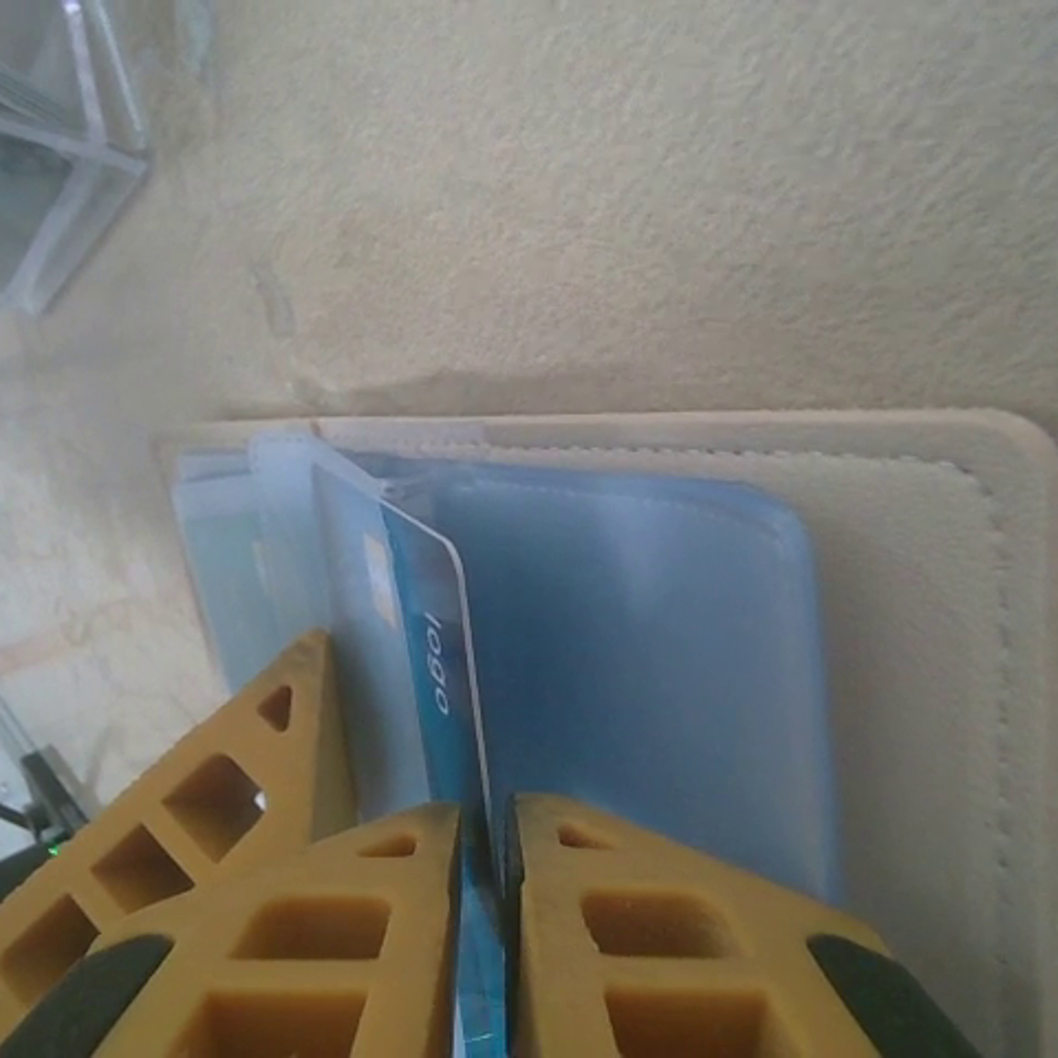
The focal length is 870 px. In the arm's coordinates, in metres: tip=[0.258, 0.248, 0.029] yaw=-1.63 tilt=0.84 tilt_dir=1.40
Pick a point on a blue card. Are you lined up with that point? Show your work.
Blue card: pixel (433, 662)
Going straight down, the gripper lands at: (506, 826)
Gap right in the image ≈ -0.013 m
Gap up in the image ≈ 0.014 m
Image right, in the arm's axes = (cos(yaw), sin(yaw)) = (cos(-1.63), sin(-1.63)) = (-0.059, -0.998)
Image up, in the arm's axes = (-sin(yaw), cos(yaw)) = (0.998, -0.059)
Move = gap right * image right + gap up * image up = -0.013 * (-0.059, -0.998) + 0.014 * (0.998, -0.059) = (0.015, 0.012) m
New position = tip + move = (0.258, 0.248) + (0.015, 0.012) = (0.273, 0.260) m
Distance to move = sqrt(0.015^2 + 0.012^2) = 0.019 m
Lined up (within 0.02 m)? 0.019 < 0.02, so yes
